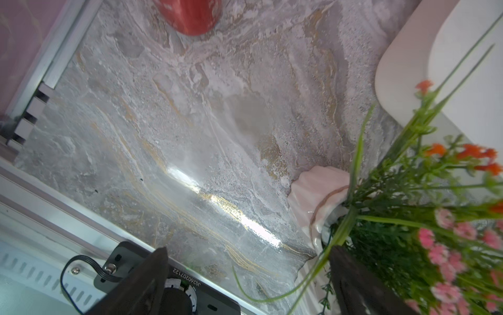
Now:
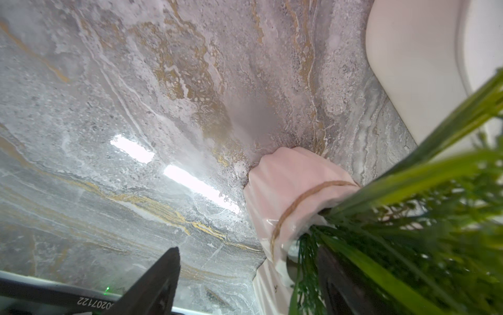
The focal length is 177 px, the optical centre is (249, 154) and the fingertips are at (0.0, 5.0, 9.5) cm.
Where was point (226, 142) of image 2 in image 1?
[275, 162]
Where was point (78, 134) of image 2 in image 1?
[192, 155]
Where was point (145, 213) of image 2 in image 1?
[220, 209]
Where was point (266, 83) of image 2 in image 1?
[303, 122]
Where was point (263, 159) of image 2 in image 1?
[302, 174]
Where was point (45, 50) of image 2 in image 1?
[186, 112]
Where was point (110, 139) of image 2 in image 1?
[208, 158]
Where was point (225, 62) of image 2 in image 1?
[276, 111]
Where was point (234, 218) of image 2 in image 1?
[280, 221]
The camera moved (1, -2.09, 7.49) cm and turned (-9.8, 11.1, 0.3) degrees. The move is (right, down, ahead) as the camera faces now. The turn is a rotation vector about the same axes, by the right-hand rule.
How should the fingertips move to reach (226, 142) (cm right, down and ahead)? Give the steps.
Same point in image 1: (275, 162)
Lens distortion: small, but non-square pixels can throw off triangulation
Depth by eye ≈ 16.0 cm
Right of the camera = (x − centre x) × depth / focal length = (226 − 249) × 16.0 / 177 = -2.1 cm
Down from the camera = (y − centre y) × depth / focal length = (142 − 154) × 16.0 / 177 = -1.1 cm
Offset = (right, down, depth) − fingertips = (-2.1, -1.1, 16.0) − (0.0, 5.0, 9.5) = (-2.1, -6.1, 6.5) cm
Would closing now pinch that exact spot? no
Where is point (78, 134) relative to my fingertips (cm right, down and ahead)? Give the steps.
Same point in image 1: (192, 155)
Lens distortion: small
Without the rotation = (192, 155) rotated by (9.8, -11.1, -0.3) degrees = (150, 124)
Disparity in x = 150 − 78 = 72 px
Pixels from centre = 150 − 249 = -99 px
Depth = (focal length × move right − pixels from centre × move ahead) / disparity = (177 × 1 − (-99) × 7.49) / 72 = (177 − (-741.51)) / 72 = 918.51 / 72 = 12.8 cm
Right of the camera = (x − centre x) × depth / focal length = (78 − 249) × 12.8 / 177 = -12.4 cm
Down from the camera = (y − centre y) × depth / focal length = (134 − 154) × 12.8 / 177 = -1.4 cm
Offset = (right, down, depth) − fingertips = (-12.4, -1.4, 12.8) − (0.0, 5.0, 9.5) = (-12.4, -6.4, 3.3) cm
Would closing now pinch that exact spot? no
